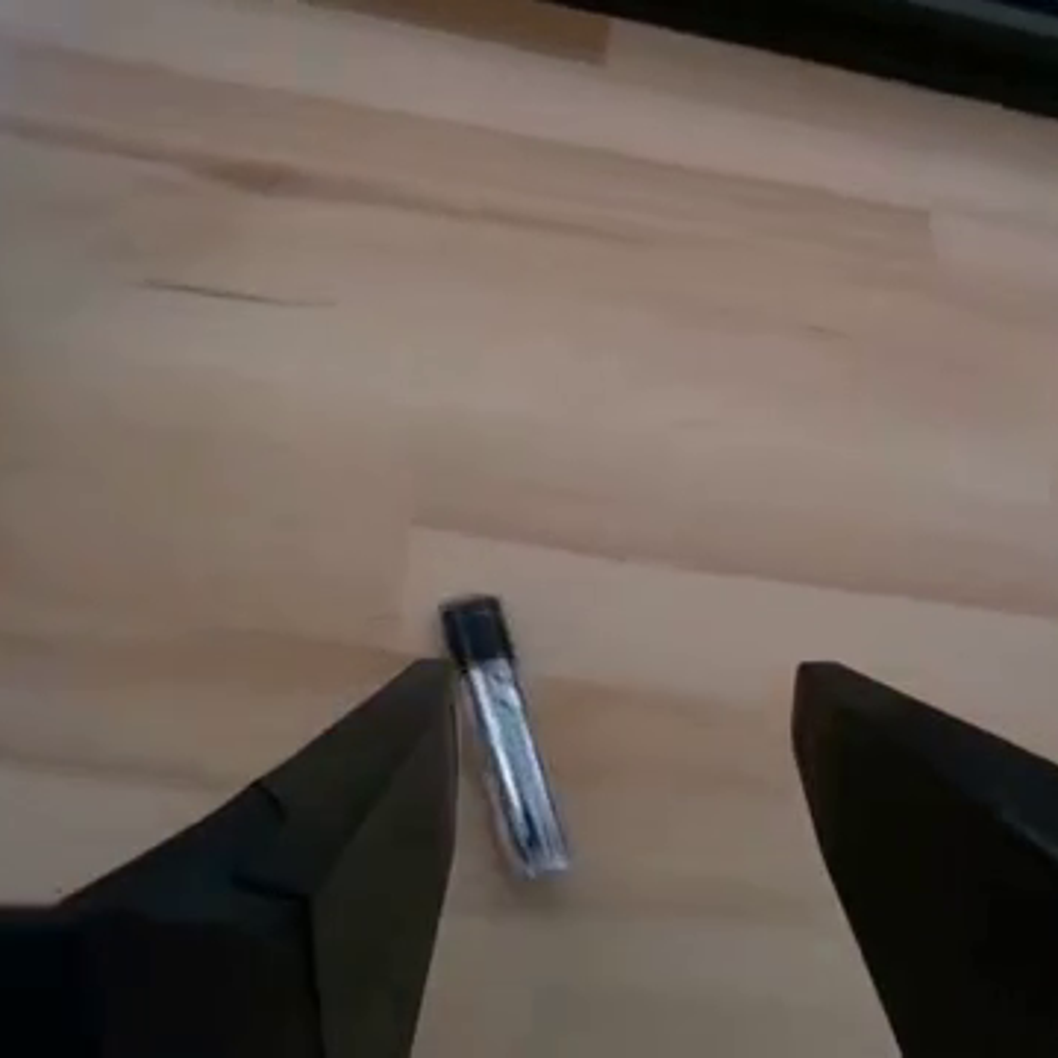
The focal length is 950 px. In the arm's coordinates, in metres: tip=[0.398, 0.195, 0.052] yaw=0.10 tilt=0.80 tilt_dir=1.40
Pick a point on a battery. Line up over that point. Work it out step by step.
Battery: at (501, 733)
Spot straight below the gripper: (532, 769)
Offset right in the picture ≈ -0.005 m
Offset up in the picture ≈ 0.006 m
Picture right, in the arm's axes = (cos(yaw), sin(yaw)) = (cos(0.10), sin(0.10)) = (0.995, 0.100)
Picture up, in the arm's axes = (-sin(yaw), cos(yaw)) = (-0.100, 0.995)
Move = offset right * picture right + offset up * picture up = -0.005 * (0.995, 0.100) + 0.006 * (-0.100, 0.995) = (-0.006, 0.005) m
New position = tip + move = (0.398, 0.195) + (-0.006, 0.005) = (0.392, 0.200) m
Distance to move = sqrt((-0.006)^2 + 0.005^2) = 0.008 m
Lined up before the move (within 0.02 m)? 0.008 < 0.02, so yes
